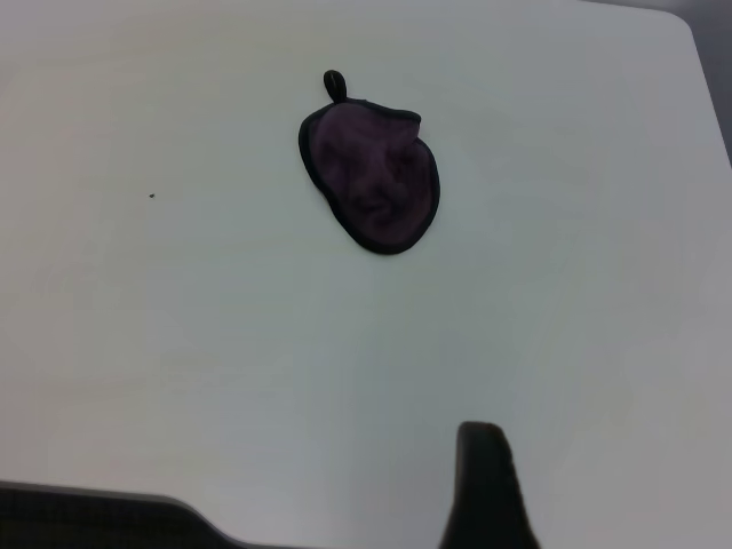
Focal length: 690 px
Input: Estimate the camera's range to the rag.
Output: 58.4 cm
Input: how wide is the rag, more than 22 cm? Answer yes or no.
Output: No
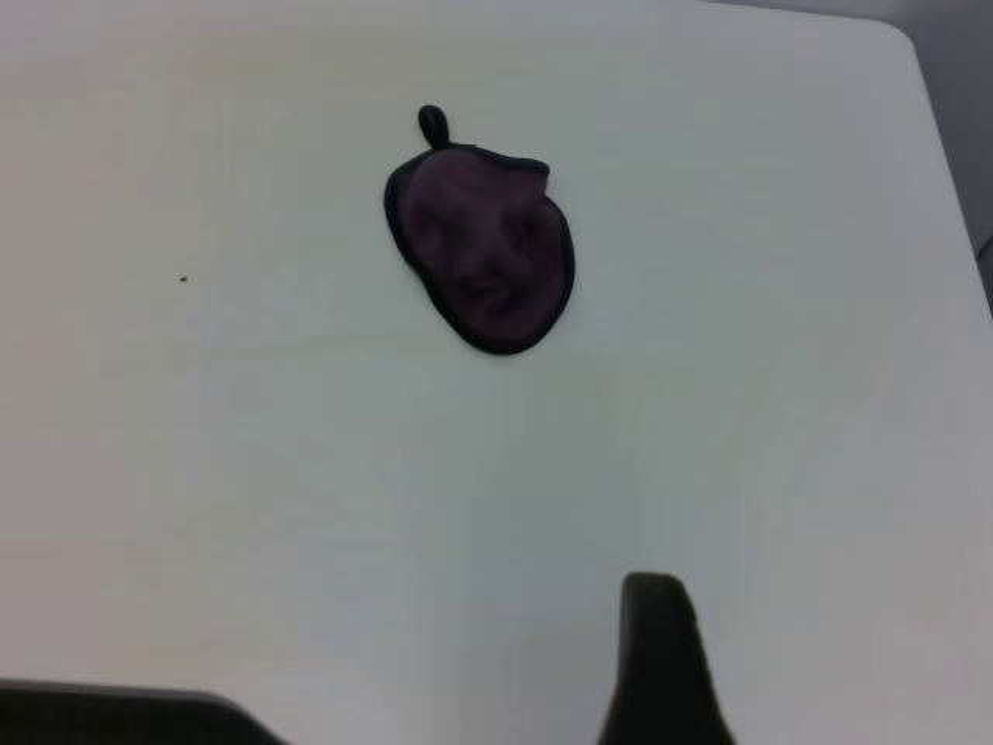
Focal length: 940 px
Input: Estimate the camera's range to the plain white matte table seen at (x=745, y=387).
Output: 57.6 cm
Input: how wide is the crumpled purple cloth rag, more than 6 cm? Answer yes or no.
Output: Yes
